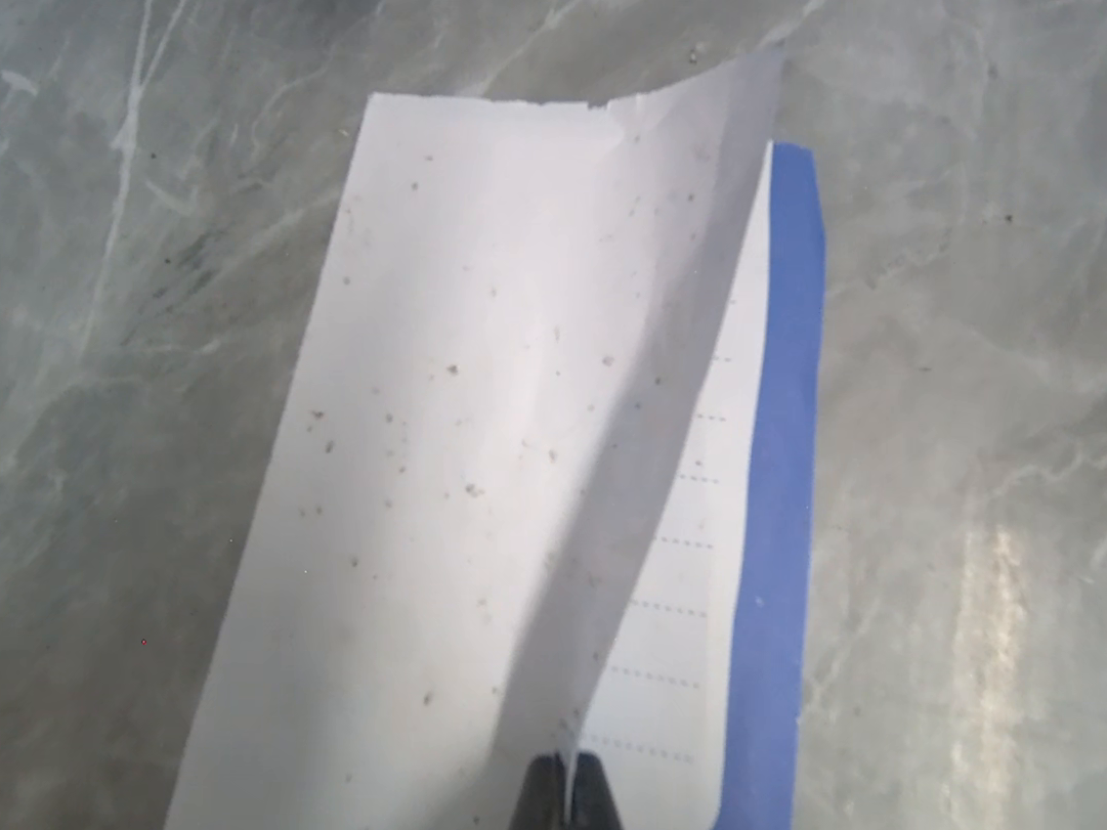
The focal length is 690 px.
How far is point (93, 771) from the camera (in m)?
0.104
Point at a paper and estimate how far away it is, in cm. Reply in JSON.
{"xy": [519, 308], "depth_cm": 11.9}
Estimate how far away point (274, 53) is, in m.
0.139
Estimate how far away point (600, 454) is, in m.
0.110
